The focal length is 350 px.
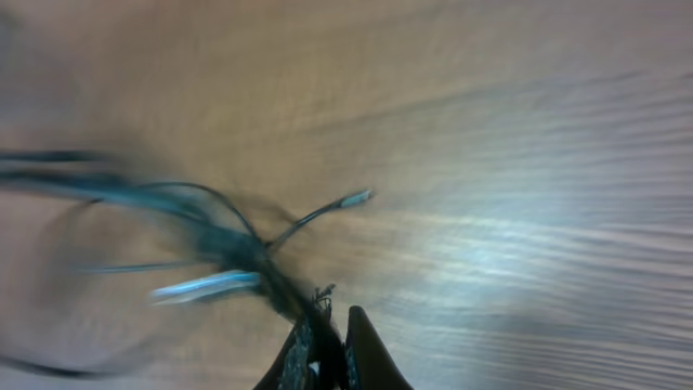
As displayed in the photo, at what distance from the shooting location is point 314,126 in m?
0.38

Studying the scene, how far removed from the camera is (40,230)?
0.57m

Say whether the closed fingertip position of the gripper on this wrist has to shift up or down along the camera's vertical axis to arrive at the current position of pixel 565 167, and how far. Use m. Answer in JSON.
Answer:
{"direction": "up", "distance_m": 0.055}

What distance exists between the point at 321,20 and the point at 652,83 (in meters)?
0.33

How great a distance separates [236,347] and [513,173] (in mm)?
315

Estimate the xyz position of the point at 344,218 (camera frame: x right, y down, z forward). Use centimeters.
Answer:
(0.1, 2.5, 34.4)

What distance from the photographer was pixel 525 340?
0.26m

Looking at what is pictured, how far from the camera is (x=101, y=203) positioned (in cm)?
51.6

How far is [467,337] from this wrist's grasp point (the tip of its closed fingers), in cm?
22.1

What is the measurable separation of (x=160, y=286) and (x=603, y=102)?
0.49 meters

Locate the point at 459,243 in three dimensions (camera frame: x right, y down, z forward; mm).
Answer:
(97, 42, 294)

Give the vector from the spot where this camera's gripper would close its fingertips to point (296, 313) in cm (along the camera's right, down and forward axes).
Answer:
(-4.6, 8.3, 24.8)

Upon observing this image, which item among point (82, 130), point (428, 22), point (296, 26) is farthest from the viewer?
point (82, 130)

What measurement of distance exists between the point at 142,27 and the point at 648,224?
0.71 meters

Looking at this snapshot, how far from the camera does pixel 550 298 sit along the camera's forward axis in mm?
258

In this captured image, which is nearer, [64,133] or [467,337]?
[467,337]

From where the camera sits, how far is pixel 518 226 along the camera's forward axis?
27.8cm

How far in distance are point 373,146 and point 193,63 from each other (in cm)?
31.9

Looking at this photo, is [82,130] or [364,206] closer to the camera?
[364,206]

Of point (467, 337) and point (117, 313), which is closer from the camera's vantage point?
point (467, 337)

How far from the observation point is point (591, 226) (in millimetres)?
258

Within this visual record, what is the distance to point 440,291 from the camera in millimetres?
292

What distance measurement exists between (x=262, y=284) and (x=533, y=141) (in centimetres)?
28.8

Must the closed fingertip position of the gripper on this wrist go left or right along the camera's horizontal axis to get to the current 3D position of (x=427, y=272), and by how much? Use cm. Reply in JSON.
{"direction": "right", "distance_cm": 7.2}

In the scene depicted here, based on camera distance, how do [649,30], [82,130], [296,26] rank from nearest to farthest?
[649,30] → [296,26] → [82,130]

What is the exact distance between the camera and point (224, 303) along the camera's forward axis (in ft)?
1.25

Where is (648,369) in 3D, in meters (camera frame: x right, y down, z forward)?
(0.199, 0.115, 0.228)
